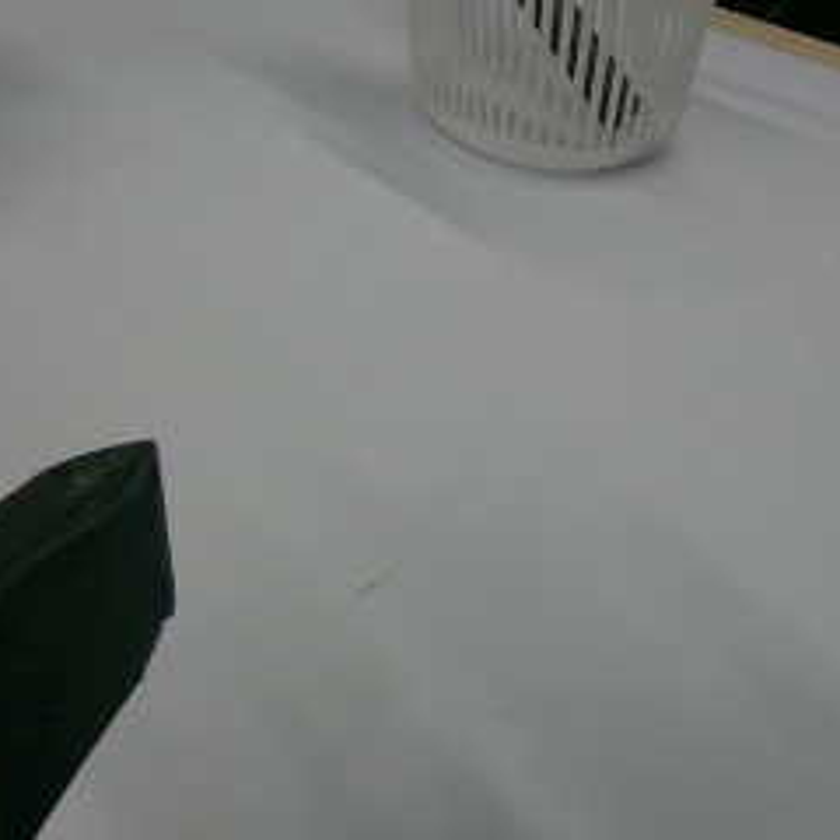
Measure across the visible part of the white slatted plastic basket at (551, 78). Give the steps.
Real span ≈ 11.4 cm
Edges: (418, 85), (691, 85)
Span in the image = 691 − 418 = 273 px
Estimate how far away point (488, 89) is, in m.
0.302
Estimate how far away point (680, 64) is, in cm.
29.9
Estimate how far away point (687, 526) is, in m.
0.193
